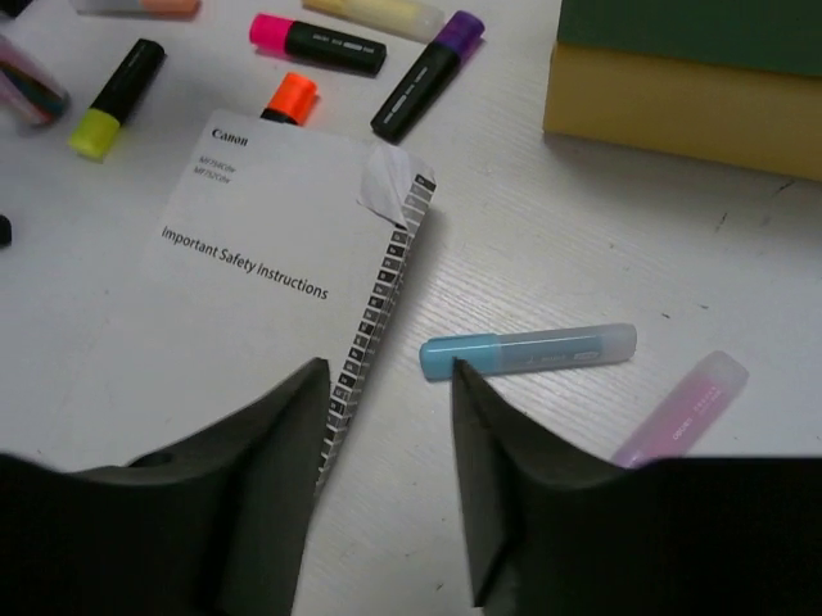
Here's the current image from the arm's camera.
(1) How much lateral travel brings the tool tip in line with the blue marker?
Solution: 5.0 cm right.
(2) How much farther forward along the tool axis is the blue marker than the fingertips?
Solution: 7.8 cm.
